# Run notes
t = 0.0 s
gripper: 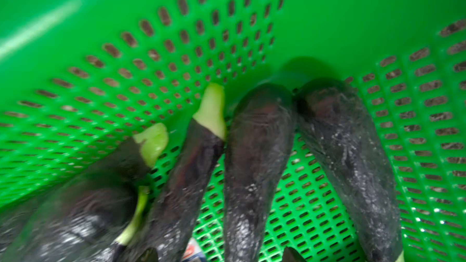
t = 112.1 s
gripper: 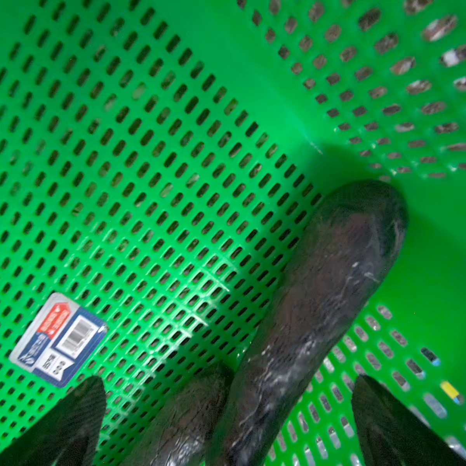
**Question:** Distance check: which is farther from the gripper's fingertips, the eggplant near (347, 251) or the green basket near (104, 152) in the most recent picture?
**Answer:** green basket

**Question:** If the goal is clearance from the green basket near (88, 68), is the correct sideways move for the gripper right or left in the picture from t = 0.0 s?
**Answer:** right

